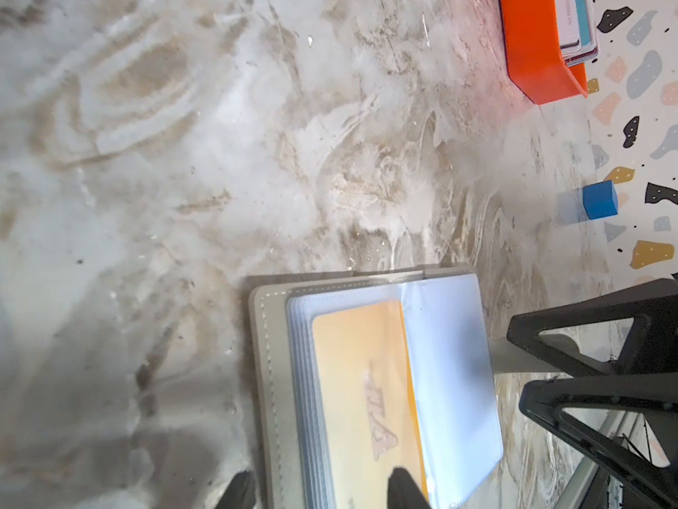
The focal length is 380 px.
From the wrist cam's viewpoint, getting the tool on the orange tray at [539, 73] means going up.
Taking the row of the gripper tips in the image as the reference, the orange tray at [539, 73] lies above it.
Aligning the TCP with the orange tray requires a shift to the right.
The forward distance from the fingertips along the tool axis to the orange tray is 29.0 cm.
